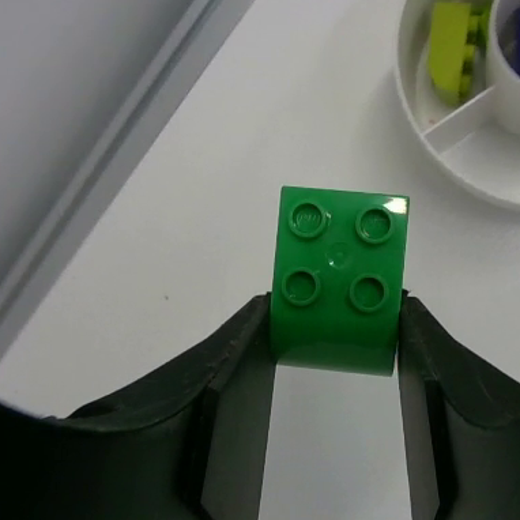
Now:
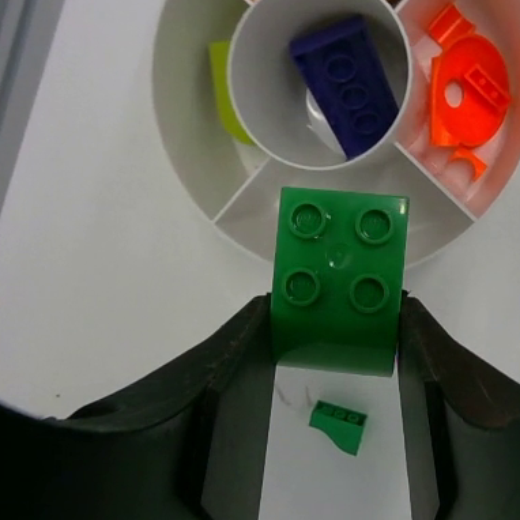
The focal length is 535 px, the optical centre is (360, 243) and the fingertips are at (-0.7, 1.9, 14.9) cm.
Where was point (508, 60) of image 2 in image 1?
out of view
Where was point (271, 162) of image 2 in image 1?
[470, 107]
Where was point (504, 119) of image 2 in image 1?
out of view
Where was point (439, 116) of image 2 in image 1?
out of view
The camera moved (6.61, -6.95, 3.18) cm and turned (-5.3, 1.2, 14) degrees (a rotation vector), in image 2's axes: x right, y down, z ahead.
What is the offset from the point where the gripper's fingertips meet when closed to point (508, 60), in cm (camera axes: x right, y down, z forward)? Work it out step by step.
Match in image 1: out of view, so can't triangulate
Depth by eye ≈ 23.4 cm
Right of the camera = (x − centre x) × depth / focal length = (508 − 360) × 23.4 / 535 = 6.5 cm
Down from the camera = (y − centre y) × depth / focal length = (60 − 243) × 23.4 / 535 = -8.0 cm
Offset = (right, down, depth) − fingertips = (6.5, -8.0, 23.4) − (-0.7, 1.9, 14.9) = (7.2, -9.9, 8.5) cm
If I closed now, would that point be between the fingertips? no
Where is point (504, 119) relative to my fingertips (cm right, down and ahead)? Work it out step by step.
Match in image 1: out of view, so can't triangulate
Depth by eye ≈ 24.3 cm
Right of the camera = (x − centre x) × depth / focal length = (504 − 360) × 24.3 / 535 = 6.5 cm
Down from the camera = (y − centre y) × depth / focal length = (119 − 243) × 24.3 / 535 = -5.6 cm
Offset = (right, down, depth) − fingertips = (6.5, -5.6, 24.3) − (-0.7, 1.9, 14.9) = (7.2, -7.5, 9.4) cm
If I closed now, would that point be between the fingertips? no
